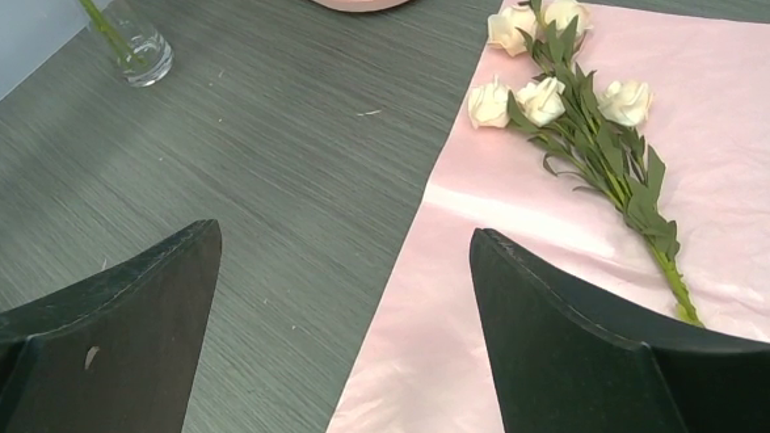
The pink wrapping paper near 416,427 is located 25.9 centimetres from the end effector's fingertips.
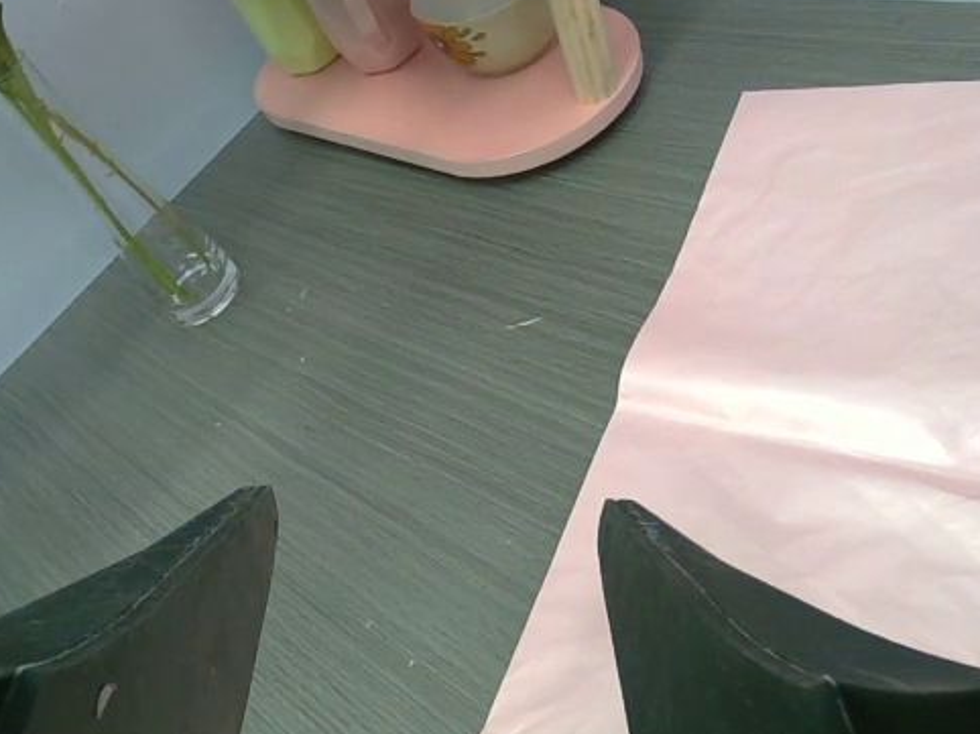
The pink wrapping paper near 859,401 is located 30.1 centimetres from the end effector's fingertips.
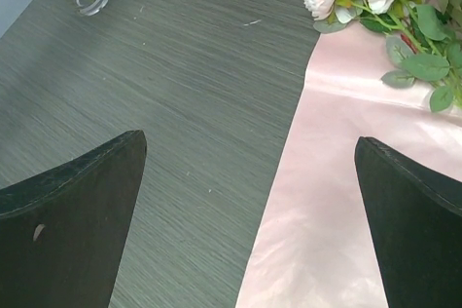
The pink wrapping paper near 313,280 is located 23.5 centimetres from the end effector's fingertips.
